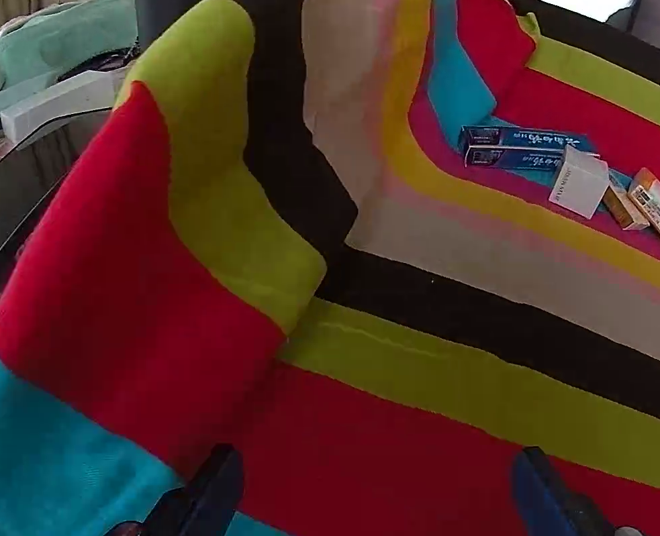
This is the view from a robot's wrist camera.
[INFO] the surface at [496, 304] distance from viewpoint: 20.8 centimetres
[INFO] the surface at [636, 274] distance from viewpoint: 24.1 centimetres
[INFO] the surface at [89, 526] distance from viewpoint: 9.2 centimetres
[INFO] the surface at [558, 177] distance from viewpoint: 28.6 centimetres
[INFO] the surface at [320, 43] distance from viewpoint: 16.0 centimetres
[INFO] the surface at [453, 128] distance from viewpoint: 33.8 centimetres
